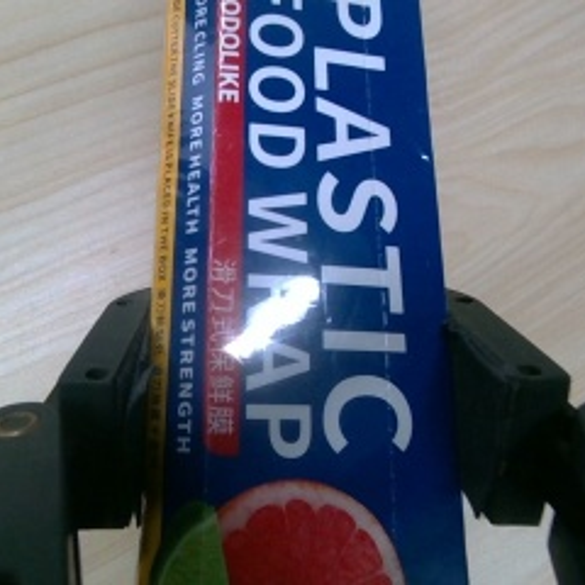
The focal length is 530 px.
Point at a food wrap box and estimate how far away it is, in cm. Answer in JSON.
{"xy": [305, 493], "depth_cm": 8.0}
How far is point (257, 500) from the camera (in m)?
0.079
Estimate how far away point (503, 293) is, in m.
0.215
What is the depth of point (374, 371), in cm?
8.8
